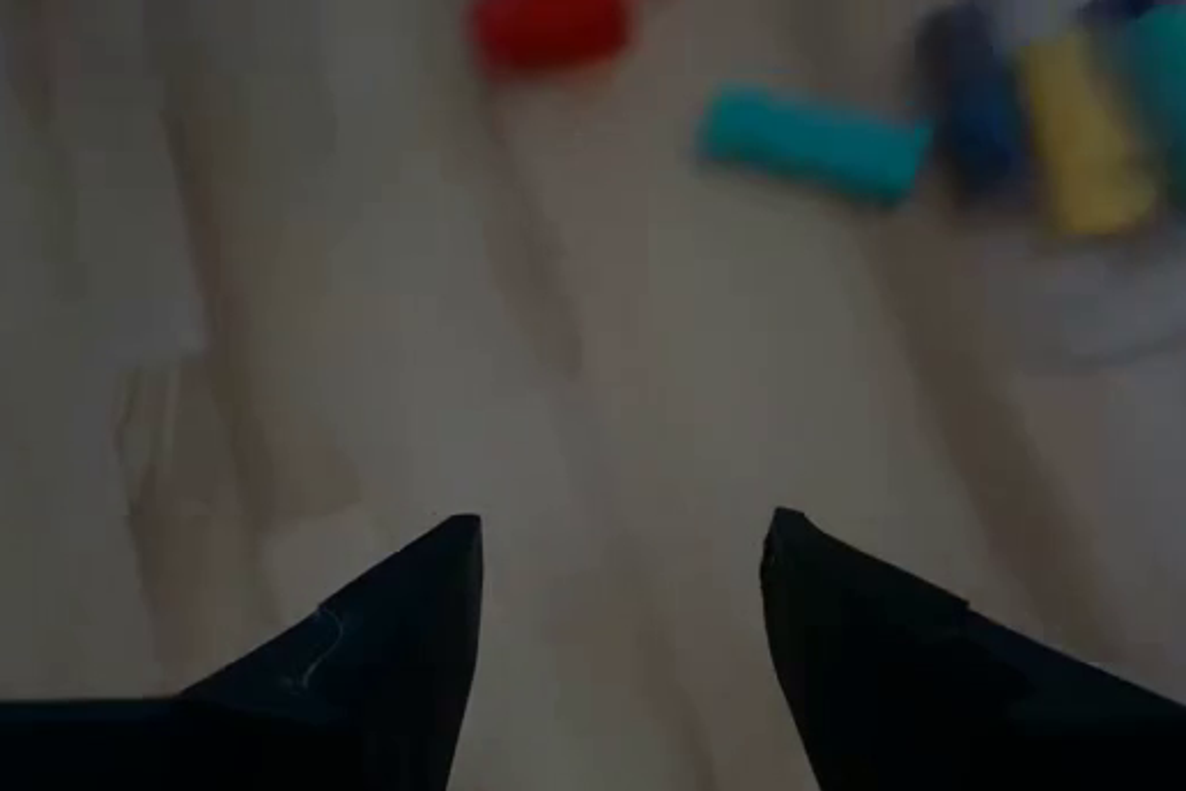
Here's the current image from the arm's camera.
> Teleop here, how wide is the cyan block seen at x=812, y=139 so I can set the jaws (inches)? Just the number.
1.1
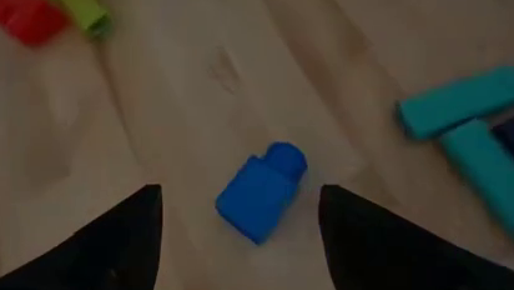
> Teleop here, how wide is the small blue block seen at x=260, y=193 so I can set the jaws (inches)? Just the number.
1.4
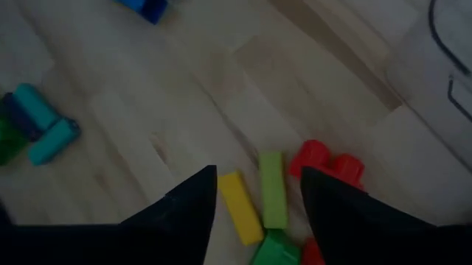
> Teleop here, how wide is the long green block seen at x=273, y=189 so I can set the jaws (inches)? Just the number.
0.9
